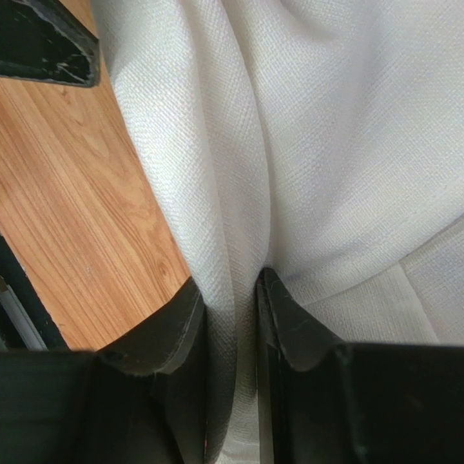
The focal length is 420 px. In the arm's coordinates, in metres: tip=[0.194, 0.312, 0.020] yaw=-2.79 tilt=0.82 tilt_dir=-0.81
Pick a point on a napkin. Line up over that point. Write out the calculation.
Napkin: pixel (368, 145)
Where the gripper would land: (241, 272)
Gap right in the image ≈ 0.045 m
Gap up in the image ≈ 0.045 m
Image right, in the arm's axes = (cos(yaw), sin(yaw)) = (cos(-2.79), sin(-2.79)) = (-0.939, -0.344)
Image up, in the arm's axes = (-sin(yaw), cos(yaw)) = (0.344, -0.939)
Move = gap right × image right + gap up × image up = 0.045 × (-0.939, -0.344) + 0.045 × (0.344, -0.939) = (-0.027, -0.058) m
Target = tip + move = (0.194, 0.312) + (-0.027, -0.058) = (0.167, 0.254) m
Distance to move = √((-0.027)² + (-0.058)²) = 0.064 m
Lined up already (within 0.02 m)? 0.064 ≥ 0.02, so no
